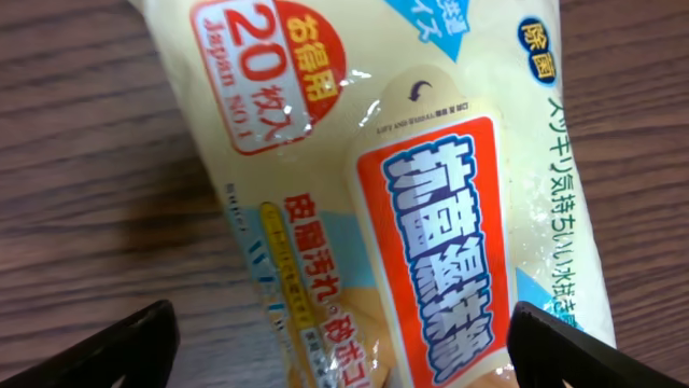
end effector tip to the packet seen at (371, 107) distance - 5.7 centimetres.
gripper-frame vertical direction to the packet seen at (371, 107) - Up.
